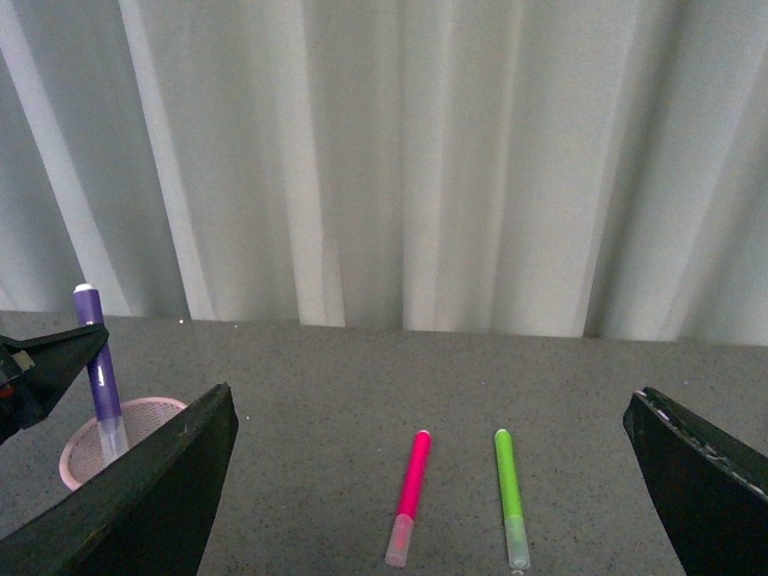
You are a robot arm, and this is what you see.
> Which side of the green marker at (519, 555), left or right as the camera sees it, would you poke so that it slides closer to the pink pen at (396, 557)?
right
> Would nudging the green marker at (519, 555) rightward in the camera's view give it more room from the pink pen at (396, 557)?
yes
